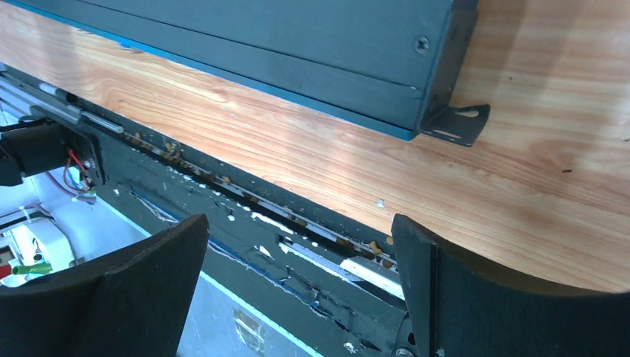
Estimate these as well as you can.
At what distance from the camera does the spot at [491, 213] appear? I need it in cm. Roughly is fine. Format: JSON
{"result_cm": 16}
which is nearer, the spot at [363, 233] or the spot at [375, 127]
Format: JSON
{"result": "spot at [375, 127]"}
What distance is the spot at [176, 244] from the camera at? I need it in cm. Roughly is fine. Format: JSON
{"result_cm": 11}
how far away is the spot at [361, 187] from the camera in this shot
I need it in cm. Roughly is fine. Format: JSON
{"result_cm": 20}
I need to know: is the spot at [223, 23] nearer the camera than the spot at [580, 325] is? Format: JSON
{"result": false}
